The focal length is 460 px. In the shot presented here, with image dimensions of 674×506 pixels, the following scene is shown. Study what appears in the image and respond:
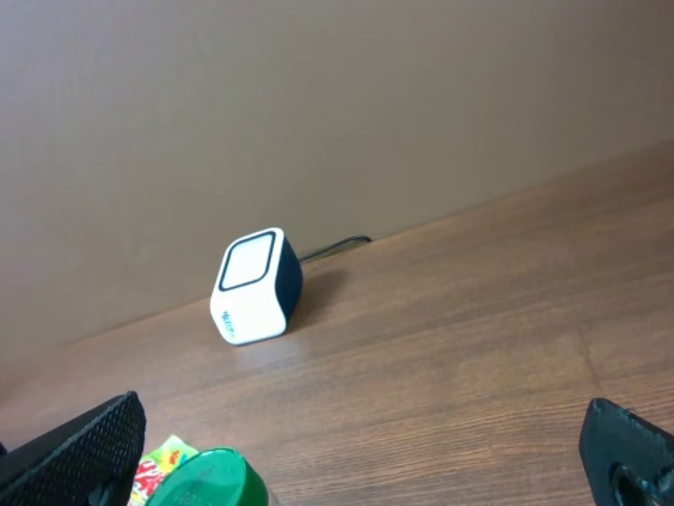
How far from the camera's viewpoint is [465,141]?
1.839ft

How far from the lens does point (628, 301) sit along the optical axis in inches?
13.25

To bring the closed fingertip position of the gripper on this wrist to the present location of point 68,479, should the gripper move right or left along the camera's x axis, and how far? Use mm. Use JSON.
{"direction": "left", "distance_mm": 48}

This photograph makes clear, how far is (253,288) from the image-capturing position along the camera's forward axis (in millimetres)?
516

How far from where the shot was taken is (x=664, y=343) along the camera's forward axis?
0.954 ft

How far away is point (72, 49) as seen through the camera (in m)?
0.571

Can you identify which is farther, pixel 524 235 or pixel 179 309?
pixel 179 309

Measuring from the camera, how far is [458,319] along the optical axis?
41.2 cm

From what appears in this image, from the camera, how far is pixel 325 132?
58.0 cm

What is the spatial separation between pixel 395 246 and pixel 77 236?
48.1 cm

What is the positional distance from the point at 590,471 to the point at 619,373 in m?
0.243

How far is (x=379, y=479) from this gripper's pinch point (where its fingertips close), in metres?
0.238

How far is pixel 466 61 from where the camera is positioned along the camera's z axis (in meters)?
0.516

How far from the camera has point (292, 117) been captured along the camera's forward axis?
57.5cm

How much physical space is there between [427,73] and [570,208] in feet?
0.740

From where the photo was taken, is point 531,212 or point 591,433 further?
point 531,212

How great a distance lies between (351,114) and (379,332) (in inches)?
10.89

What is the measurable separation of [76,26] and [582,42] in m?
0.589

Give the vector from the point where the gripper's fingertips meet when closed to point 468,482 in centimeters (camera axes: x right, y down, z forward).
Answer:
(7.5, 10.5, 17.6)

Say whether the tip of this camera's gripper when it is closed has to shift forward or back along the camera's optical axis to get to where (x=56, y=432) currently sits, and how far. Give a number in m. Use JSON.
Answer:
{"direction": "back", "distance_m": 0.019}

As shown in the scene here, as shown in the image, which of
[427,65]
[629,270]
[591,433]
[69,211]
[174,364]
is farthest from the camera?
[69,211]

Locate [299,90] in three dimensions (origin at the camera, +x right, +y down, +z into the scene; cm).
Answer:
(-4.5, -19.8, 55.9)

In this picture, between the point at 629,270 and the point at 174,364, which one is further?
the point at 174,364

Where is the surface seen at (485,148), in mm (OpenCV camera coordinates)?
(186, -131, 561)

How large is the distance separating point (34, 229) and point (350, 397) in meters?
0.592

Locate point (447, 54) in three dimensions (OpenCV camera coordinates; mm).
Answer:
(127, -228, 515)

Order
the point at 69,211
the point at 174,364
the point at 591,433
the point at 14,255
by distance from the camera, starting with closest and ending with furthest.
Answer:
the point at 591,433
the point at 174,364
the point at 69,211
the point at 14,255
